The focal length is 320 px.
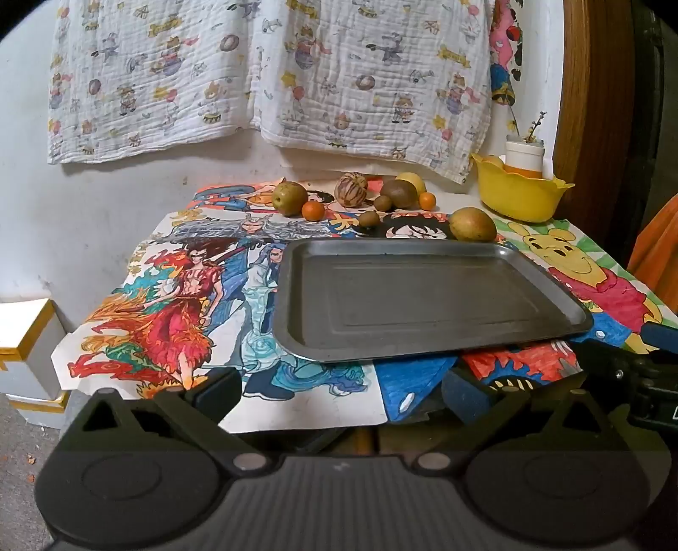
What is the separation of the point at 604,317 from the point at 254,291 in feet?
1.196

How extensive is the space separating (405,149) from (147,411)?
0.613m

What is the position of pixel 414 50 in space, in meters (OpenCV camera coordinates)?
(0.137, -0.463, 0.454)

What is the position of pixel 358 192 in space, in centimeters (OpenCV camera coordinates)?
(2.7, -16.7, 49.6)

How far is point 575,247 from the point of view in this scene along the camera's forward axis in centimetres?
45.4

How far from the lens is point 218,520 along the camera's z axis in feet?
0.129

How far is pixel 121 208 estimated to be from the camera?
1.822ft

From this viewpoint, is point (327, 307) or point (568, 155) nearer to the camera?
point (327, 307)

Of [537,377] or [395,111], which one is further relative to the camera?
[395,111]

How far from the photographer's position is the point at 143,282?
291mm

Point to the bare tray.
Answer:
[424, 335]

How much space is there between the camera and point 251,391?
0.624 ft

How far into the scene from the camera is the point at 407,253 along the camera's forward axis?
14.78 inches

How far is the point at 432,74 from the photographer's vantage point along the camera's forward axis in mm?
478

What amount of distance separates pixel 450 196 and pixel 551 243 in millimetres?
251

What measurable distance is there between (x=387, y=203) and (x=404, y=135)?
0.557 ft

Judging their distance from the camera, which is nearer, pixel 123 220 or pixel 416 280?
pixel 416 280

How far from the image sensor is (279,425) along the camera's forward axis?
17.0 centimetres
